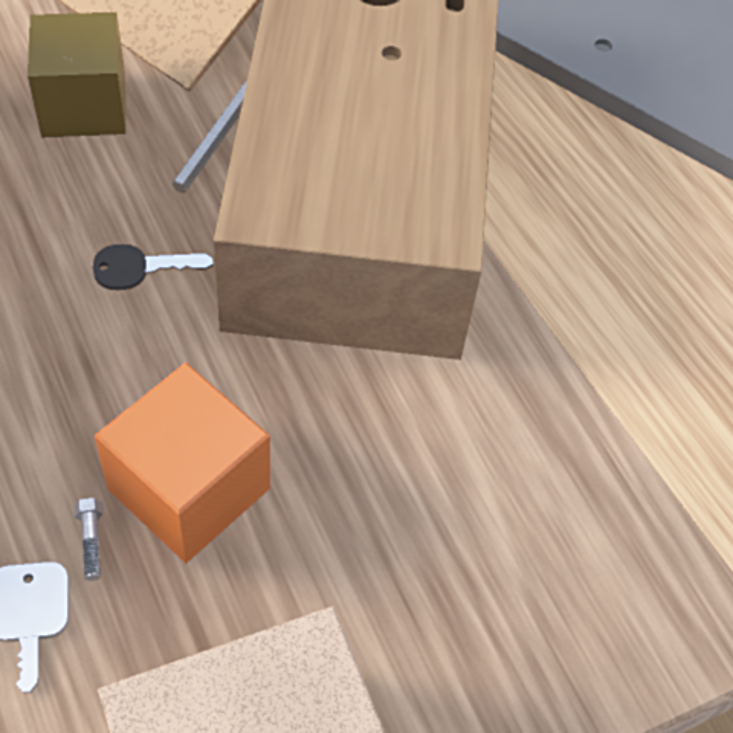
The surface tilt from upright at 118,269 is 90°.
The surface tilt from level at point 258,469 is 90°.
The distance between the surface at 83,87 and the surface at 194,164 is 5.8 cm.
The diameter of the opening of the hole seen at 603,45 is 0.9 cm.
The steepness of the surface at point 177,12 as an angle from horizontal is 25°.
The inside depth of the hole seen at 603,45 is 0.3 cm.
